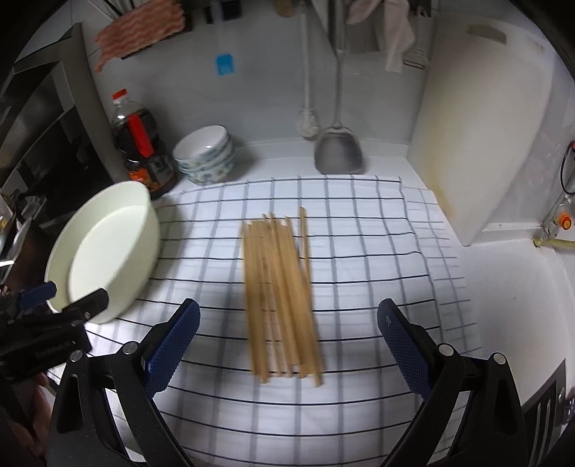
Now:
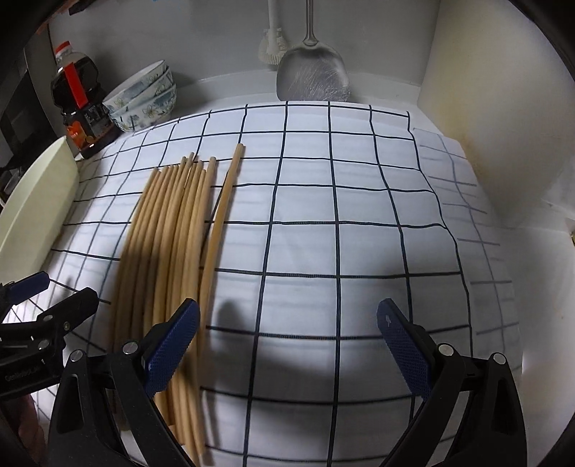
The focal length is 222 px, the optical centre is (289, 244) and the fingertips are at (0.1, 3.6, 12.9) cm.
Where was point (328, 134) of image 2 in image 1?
[354, 199]
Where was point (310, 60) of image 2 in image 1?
[338, 142]
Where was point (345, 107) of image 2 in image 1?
[362, 179]
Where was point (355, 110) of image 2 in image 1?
[367, 181]
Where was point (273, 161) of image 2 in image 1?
[325, 220]
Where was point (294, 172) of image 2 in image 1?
[338, 227]
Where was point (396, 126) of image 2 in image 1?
[393, 189]
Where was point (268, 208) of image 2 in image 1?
[330, 250]
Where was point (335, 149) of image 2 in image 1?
[359, 210]
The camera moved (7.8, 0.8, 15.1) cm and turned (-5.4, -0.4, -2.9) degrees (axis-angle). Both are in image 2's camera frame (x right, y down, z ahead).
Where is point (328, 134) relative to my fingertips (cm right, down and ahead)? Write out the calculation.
Match in image 1: (354, 199)
Lens distortion: too large to triangulate
Depth ≈ 20.5 cm
Right of the camera ≈ 4.1 cm
Down from the camera ≈ -11.3 cm
Offset = (right, down, depth) - fingertips = (4.1, -11.3, 20.5) - (0.1, 3.6, 12.9) = (4.0, -14.9, 7.6) cm
Would the fingertips close on that exact spot? no
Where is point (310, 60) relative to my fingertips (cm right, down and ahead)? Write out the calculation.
Match in image 1: (338, 142)
Lens distortion: too large to triangulate
Depth ≈ 19.6 cm
Right of the camera ≈ 2.6 cm
Down from the camera ≈ -22.0 cm
Offset = (right, down, depth) - fingertips = (2.6, -22.0, 19.6) - (0.1, 3.6, 12.9) = (2.5, -25.6, 6.7) cm
Would the fingertips close on that exact spot? no
